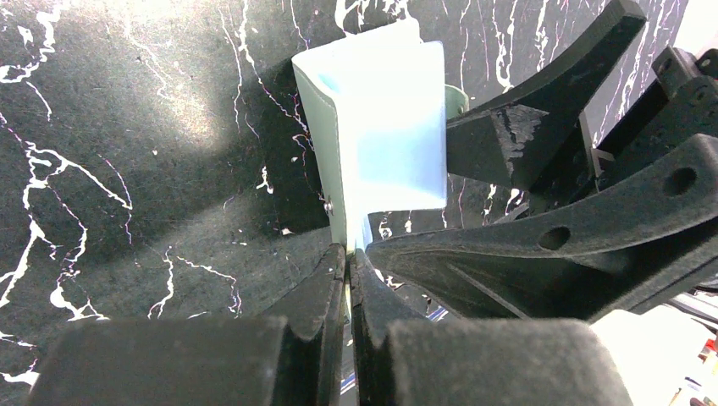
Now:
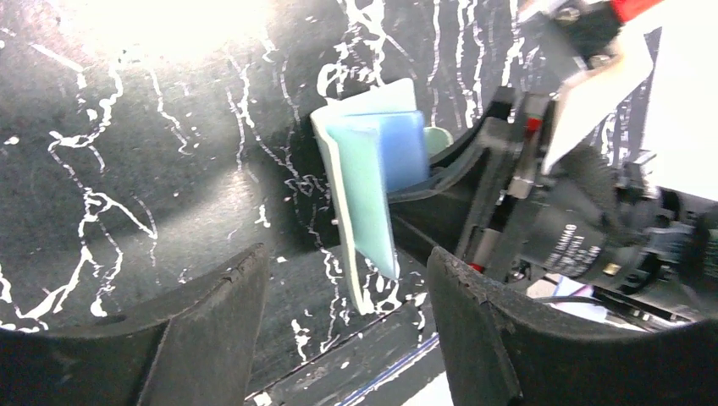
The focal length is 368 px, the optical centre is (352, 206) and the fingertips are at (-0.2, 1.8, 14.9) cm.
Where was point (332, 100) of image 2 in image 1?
[349, 34]
